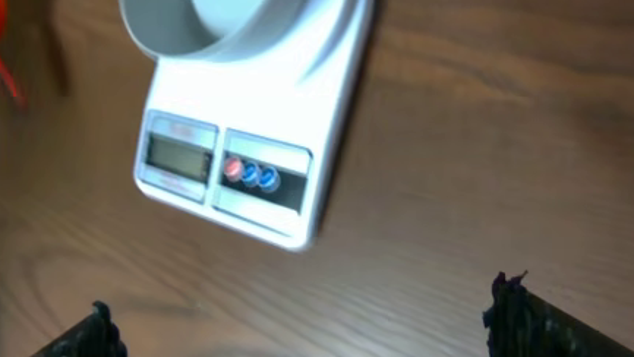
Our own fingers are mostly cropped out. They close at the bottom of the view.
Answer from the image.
For the fingers to line up with the white scale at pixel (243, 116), the hand should shift 31 millimeters to the left.
To line up with the red button, the gripper must shift left.
The camera's distance to the white scale comes out to 310 millimeters.
The forward distance from the fingertips along the approach axis to the red button is 215 millimeters.
